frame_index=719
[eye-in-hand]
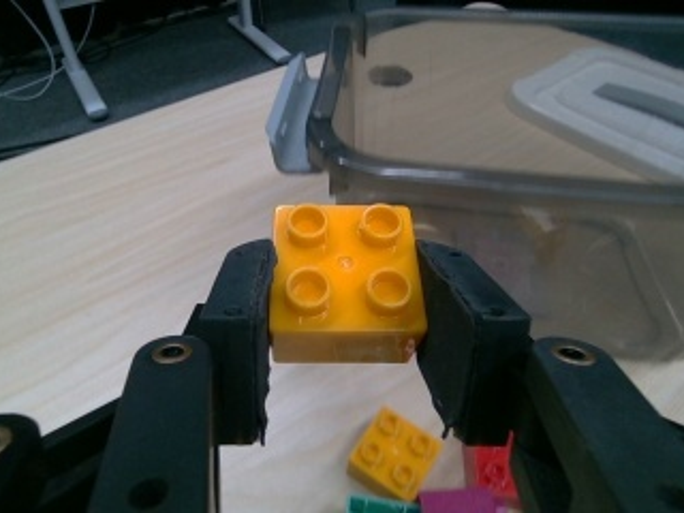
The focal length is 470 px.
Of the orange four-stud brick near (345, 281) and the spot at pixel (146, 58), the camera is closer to the orange four-stud brick near (345, 281).
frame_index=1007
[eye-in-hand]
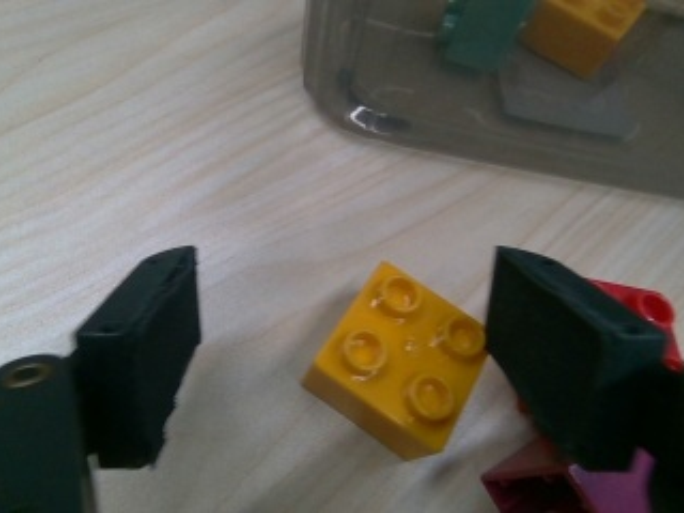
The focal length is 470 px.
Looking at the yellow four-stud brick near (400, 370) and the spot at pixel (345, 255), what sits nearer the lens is the yellow four-stud brick near (400, 370).
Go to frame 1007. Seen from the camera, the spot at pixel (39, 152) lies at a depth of 129 millimeters.
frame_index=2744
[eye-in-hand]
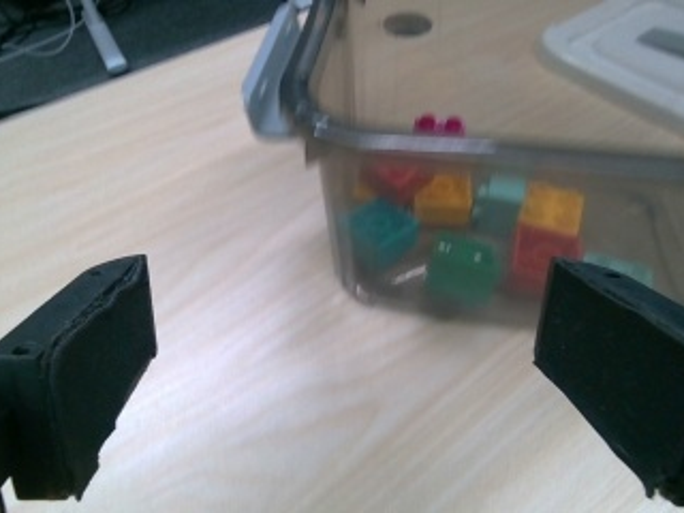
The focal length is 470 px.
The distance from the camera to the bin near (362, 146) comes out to 150 millimeters.
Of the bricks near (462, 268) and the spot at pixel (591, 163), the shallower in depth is the spot at pixel (591, 163).
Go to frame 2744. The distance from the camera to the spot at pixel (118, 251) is 283 millimeters.
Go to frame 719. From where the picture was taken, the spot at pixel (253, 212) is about 341 millimeters away.
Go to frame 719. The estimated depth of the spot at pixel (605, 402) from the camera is 62 millimeters.
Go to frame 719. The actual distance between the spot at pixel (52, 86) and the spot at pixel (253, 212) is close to 1801 millimeters.
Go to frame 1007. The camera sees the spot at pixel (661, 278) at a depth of 155 millimeters.
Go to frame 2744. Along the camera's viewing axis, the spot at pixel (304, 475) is 207 millimeters out.
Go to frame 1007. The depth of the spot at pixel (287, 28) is 178 millimeters.
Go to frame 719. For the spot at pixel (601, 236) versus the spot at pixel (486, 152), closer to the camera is the spot at pixel (601, 236).
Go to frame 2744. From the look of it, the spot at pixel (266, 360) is 240 millimeters from the camera.
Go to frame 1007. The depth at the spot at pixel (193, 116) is 147 millimeters.
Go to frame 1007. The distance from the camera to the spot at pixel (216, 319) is 117 millimeters.
